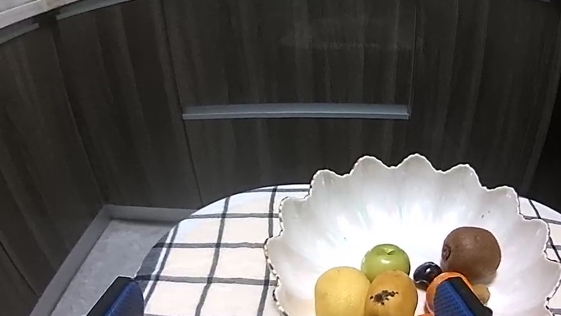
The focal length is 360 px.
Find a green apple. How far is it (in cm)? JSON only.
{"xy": [385, 260], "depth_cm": 31.3}
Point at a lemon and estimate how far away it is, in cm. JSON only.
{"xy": [342, 301], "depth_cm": 27.6}
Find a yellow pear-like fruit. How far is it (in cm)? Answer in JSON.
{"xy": [389, 301], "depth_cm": 24.1}
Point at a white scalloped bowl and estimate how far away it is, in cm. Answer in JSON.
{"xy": [408, 203], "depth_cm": 41.5}
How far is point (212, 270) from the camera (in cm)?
38.1
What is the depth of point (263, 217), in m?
0.454
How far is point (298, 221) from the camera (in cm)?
36.9
